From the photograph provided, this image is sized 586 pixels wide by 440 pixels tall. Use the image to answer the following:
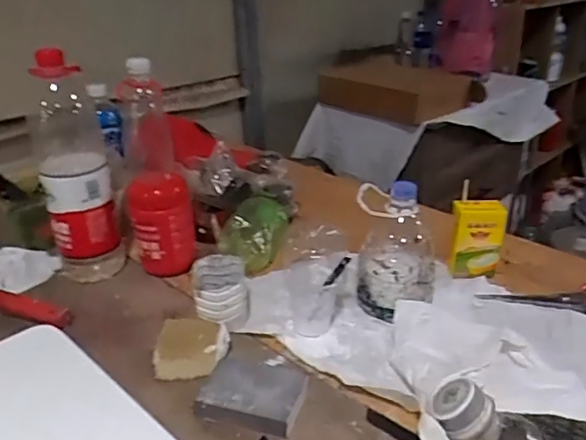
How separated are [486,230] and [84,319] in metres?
0.540

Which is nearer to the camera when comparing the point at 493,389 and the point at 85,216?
the point at 493,389

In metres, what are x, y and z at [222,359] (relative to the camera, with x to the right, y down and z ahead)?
(-0.076, 0.151, 0.586)

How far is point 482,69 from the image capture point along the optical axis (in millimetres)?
1484

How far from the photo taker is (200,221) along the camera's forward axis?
2.683ft

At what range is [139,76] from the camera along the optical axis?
2.574ft

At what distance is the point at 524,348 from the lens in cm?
54.5

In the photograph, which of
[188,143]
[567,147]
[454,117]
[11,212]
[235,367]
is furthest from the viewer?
[567,147]

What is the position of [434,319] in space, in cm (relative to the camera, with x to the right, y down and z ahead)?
(15.8, 11.0, 58.8)

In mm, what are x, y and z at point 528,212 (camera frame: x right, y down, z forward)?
(943, -29, 2097)

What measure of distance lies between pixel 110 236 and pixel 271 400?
351 mm

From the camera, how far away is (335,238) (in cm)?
71.4

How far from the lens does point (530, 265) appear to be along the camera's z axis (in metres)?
0.763

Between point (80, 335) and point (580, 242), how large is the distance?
1.550 metres

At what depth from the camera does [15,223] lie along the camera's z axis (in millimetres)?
837

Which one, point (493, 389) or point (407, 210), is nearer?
point (493, 389)

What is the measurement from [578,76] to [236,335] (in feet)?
6.117

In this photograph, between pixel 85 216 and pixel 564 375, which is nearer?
pixel 564 375

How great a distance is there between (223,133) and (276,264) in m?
0.704

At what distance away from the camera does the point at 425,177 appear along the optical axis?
4.567 ft

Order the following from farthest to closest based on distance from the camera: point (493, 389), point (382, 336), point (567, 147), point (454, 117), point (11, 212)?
point (567, 147) → point (454, 117) → point (11, 212) → point (382, 336) → point (493, 389)

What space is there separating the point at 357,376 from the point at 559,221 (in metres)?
1.468

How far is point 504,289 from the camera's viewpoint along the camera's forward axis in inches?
27.84
